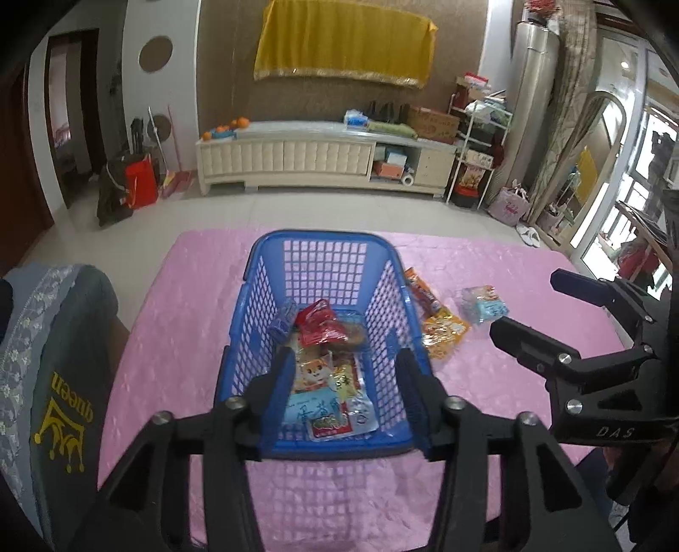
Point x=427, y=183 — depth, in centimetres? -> 162.4
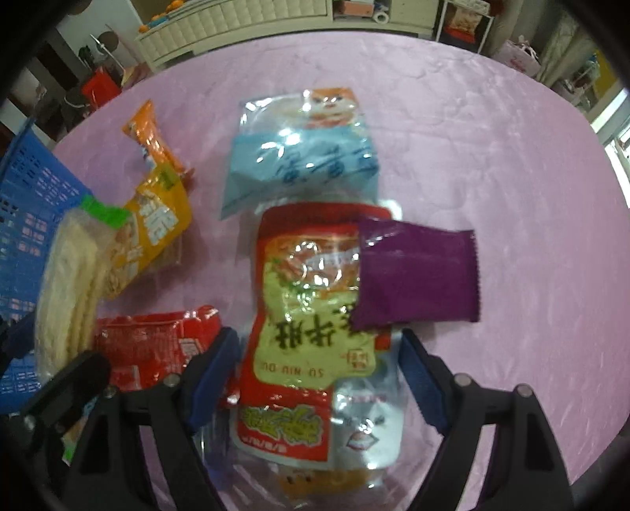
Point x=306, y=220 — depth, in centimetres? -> 11.0
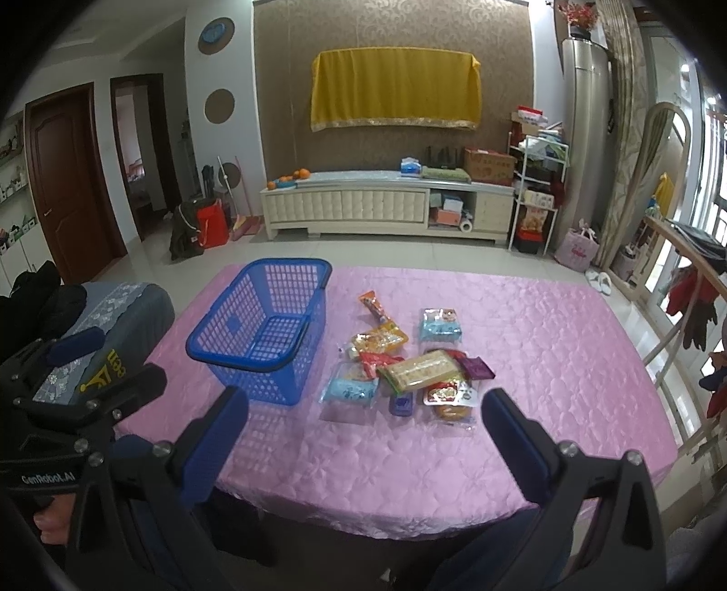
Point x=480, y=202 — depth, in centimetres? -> 155.1
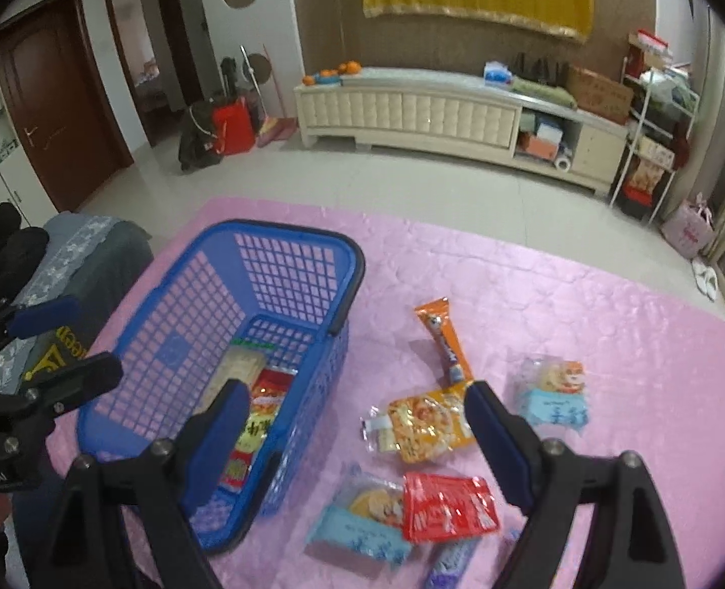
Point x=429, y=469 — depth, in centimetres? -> 24.2
